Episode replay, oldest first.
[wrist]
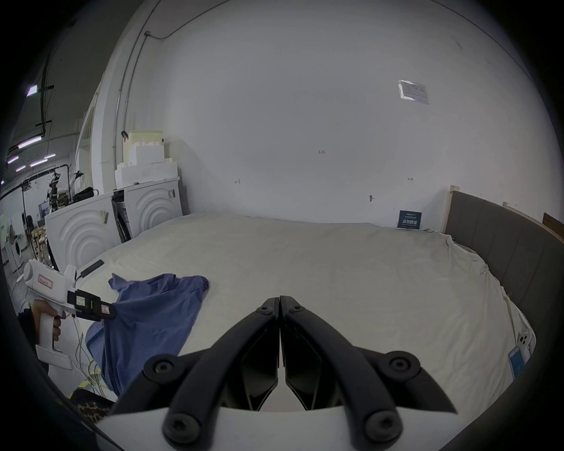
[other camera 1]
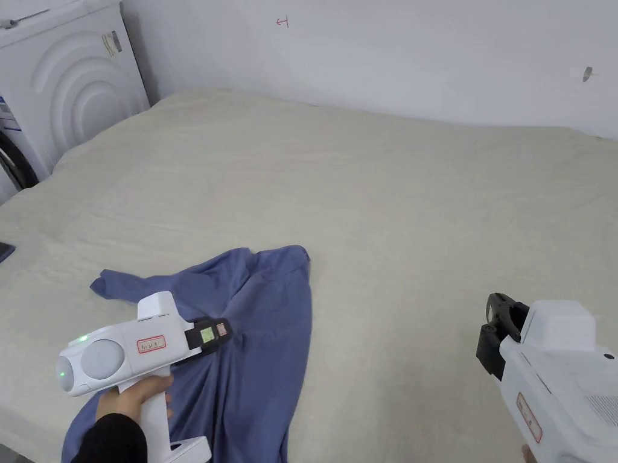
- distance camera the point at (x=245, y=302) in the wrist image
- 42.1 centimeters.
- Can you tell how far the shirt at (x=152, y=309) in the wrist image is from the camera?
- 34.2 centimeters.
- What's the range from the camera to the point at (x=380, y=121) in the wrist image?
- 80.5 centimeters.
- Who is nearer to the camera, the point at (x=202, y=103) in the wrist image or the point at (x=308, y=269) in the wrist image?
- The point at (x=308, y=269) in the wrist image.
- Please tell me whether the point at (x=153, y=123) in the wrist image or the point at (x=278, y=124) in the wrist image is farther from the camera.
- The point at (x=153, y=123) in the wrist image.
